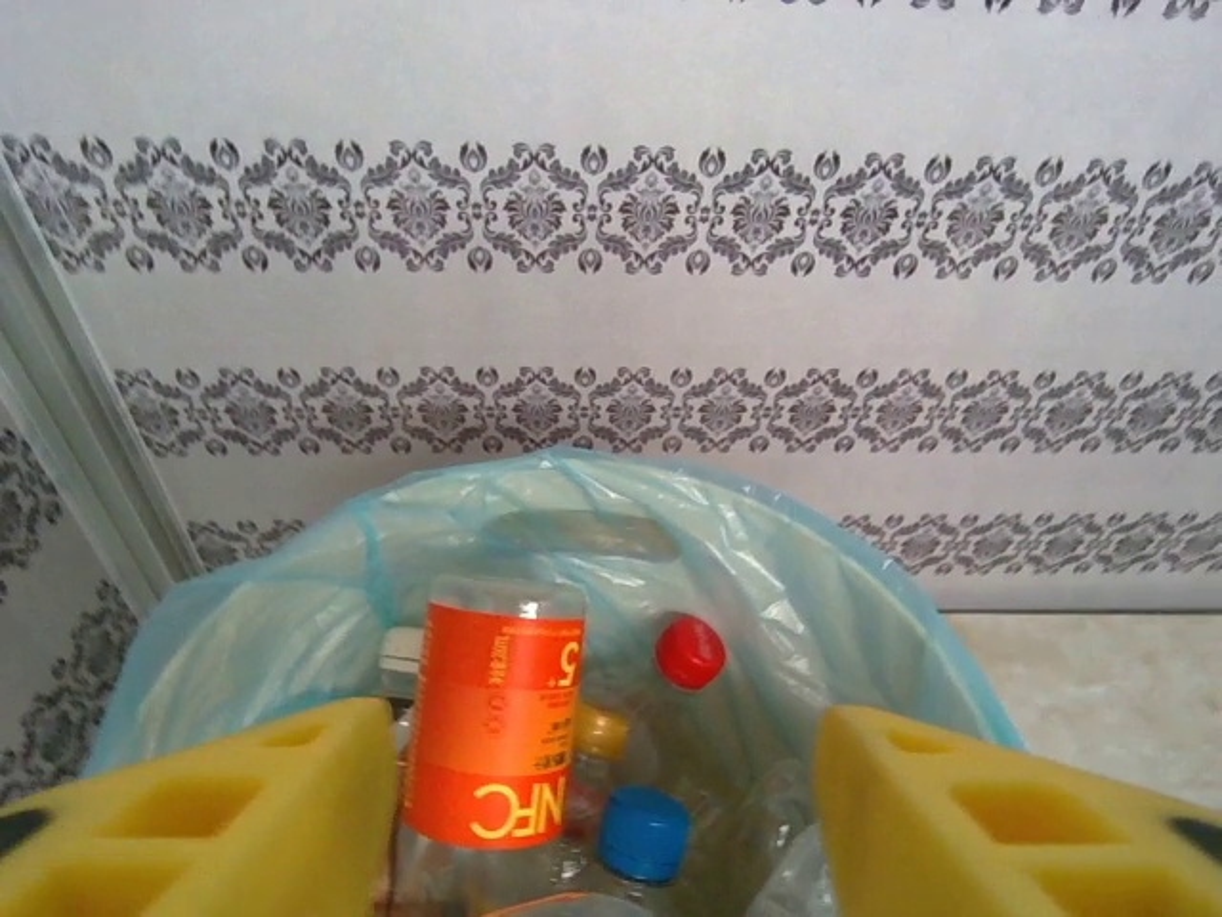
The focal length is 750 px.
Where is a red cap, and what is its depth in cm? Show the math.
Pixel: (690, 652)
Endpoints: (663, 629), (713, 678)
Size in pixels = √((713 - 663)² + (678 - 629)²) = 70 px
Actual size ≈ 3.0 cm
Depth = focal length × actual size / size in pixels = 750 × 3.0 / 70 = 32.1 cm
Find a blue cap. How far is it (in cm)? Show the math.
Pixel: (646, 833)
Endpoints: (634, 881), (652, 789)
Size in pixels = √((652 - 634)² + (881 - 789)²) = 94 px
Actual size ≈ 3.1 cm
Depth = focal length × actual size / size in pixels = 750 × 3.1 / 94 = 24.7 cm
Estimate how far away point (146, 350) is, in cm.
43.4
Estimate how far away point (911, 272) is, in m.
0.43
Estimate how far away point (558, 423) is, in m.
0.49
